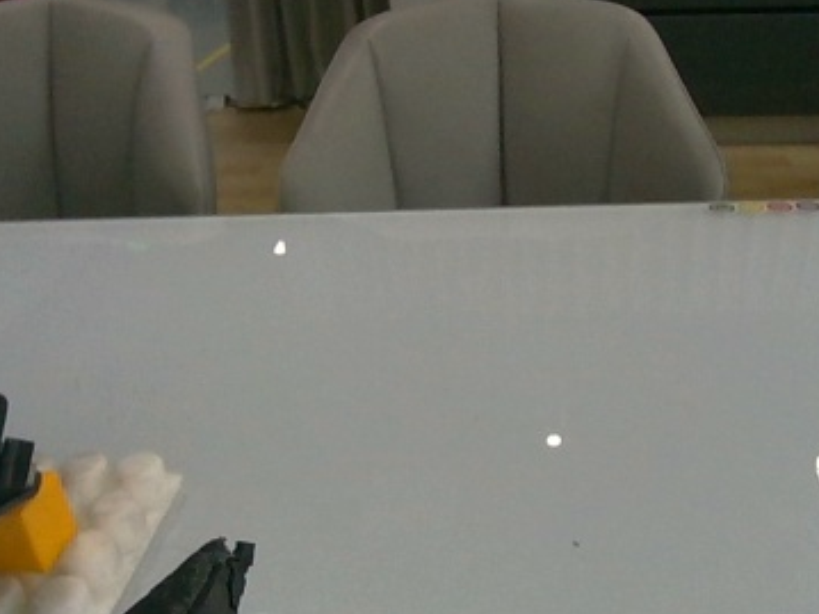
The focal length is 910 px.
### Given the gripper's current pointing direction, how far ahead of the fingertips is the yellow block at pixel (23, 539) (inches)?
I'd say 9.4 inches.

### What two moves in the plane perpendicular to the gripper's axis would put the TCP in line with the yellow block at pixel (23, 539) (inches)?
Go 9.0 inches to the left and 8.5 inches down.

